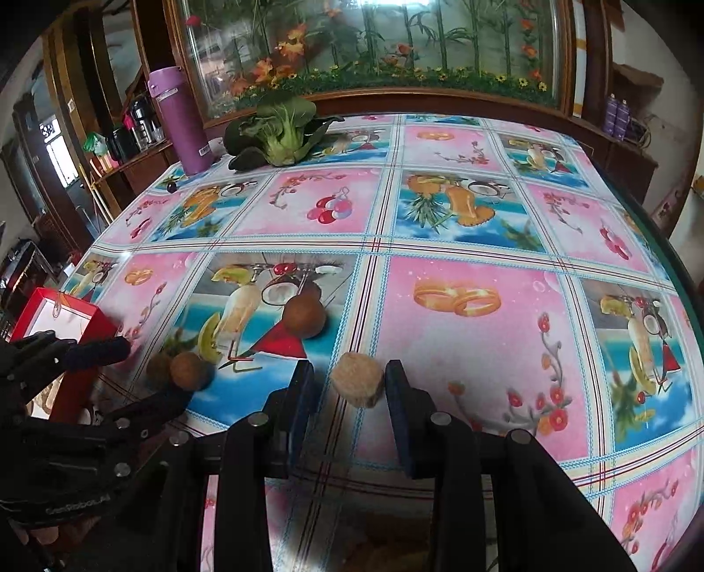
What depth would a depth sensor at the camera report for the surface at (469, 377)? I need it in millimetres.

121 mm

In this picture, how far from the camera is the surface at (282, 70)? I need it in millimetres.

867 mm

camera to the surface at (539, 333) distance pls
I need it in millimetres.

128 mm

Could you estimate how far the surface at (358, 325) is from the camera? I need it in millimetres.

150 mm

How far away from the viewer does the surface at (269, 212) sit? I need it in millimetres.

244 mm

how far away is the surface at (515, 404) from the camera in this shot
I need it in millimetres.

107 mm

